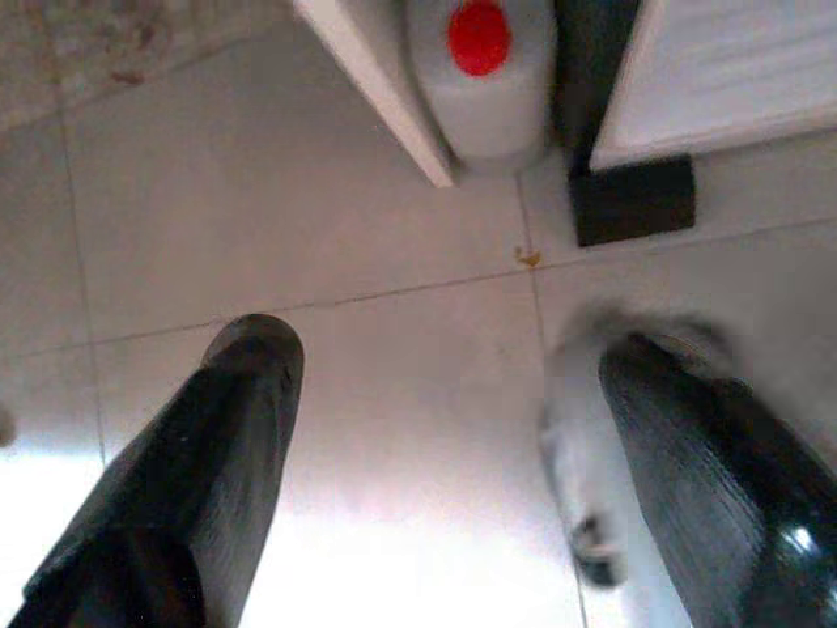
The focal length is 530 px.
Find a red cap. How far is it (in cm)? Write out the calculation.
Location: (480, 71)
Edge pixels: (447, 38), (510, 38)
Apparent span = 510 - 447 = 63 px
Actual span ≈ 3.9 cm
Distance from the camera = focal length · actual span / apparent span = 530 · 3.9 / 63 = 32.8 cm
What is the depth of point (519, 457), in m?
0.566
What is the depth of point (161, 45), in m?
0.667
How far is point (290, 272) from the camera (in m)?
0.626
